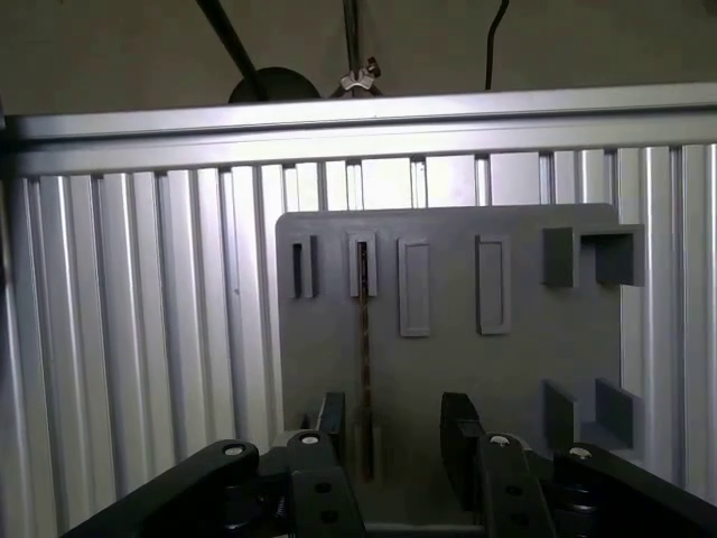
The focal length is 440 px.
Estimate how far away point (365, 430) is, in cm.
25.7
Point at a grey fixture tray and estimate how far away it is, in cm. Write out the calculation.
Pixel: (494, 302)
Endpoints: (283, 370), (620, 359)
Span in pixels = sqrt((620 - 283)**2 + (370 - 359)**2) = 337 px
Actual span ~ 20.7 cm
Depth = focal length * actual span / span in pixels = 440 * 20.7 / 337 = 27.0 cm
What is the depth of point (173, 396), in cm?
27.9
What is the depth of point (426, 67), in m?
1.040
